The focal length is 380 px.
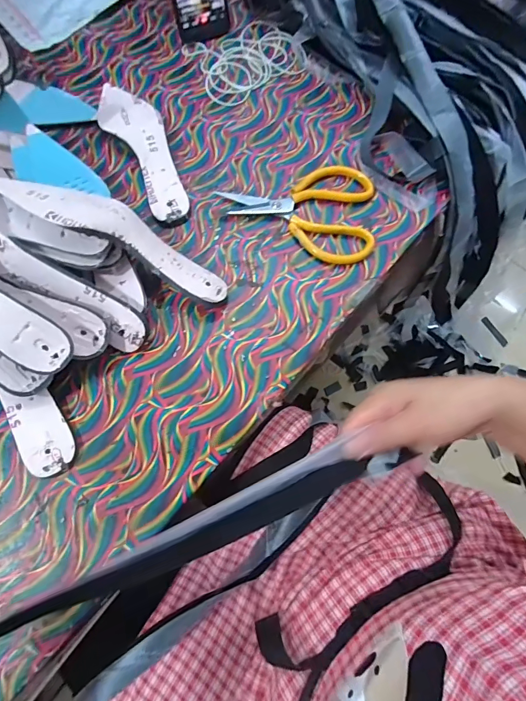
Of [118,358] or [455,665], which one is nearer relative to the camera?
[455,665]

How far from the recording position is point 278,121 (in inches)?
19.91

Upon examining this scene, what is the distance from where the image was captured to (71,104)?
0.499 meters

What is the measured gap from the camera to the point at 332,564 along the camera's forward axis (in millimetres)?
374

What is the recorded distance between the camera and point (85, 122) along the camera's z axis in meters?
0.495

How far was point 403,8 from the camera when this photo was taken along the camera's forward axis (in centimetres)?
45.8

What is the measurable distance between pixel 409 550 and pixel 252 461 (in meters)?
0.176

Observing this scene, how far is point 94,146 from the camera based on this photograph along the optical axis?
19.03 inches

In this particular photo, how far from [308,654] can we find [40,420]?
1.040 feet

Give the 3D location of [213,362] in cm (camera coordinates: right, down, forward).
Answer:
(-5.1, 1.3, 39.1)

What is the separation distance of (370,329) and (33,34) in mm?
972

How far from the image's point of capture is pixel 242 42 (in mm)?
549

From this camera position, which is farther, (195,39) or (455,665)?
(195,39)

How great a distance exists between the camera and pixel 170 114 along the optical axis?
505mm

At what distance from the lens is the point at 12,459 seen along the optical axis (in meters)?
0.356

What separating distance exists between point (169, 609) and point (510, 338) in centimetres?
117.1

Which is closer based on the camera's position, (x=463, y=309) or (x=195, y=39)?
(x=195, y=39)

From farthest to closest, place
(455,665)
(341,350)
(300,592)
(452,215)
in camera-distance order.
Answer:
(341,350), (452,215), (300,592), (455,665)

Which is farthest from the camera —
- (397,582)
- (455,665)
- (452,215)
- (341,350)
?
(341,350)

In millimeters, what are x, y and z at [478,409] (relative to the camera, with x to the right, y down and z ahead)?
(167, 46, 291)

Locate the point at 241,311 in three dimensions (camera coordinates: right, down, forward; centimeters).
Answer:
(-2.3, -4.3, 41.1)

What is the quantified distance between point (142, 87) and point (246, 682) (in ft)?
2.328

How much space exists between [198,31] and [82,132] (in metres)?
0.231
